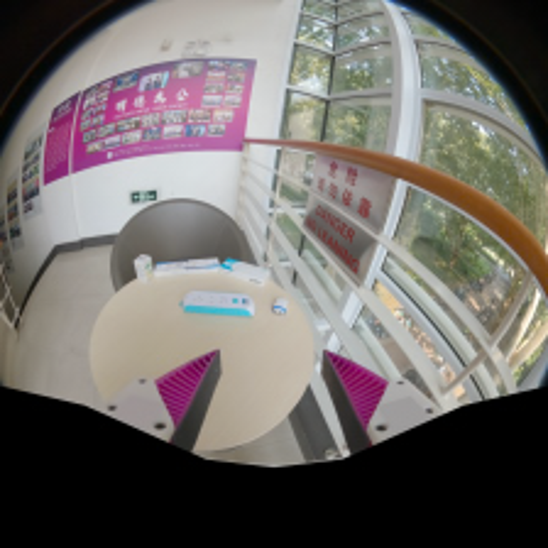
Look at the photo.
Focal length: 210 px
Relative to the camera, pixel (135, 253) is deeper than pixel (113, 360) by 68 centimetres.
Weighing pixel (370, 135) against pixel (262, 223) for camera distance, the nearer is pixel (370, 135).
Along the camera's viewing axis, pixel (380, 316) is 46 centimetres out.
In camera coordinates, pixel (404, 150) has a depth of 108 centimetres.
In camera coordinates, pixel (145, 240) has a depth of 108 centimetres.
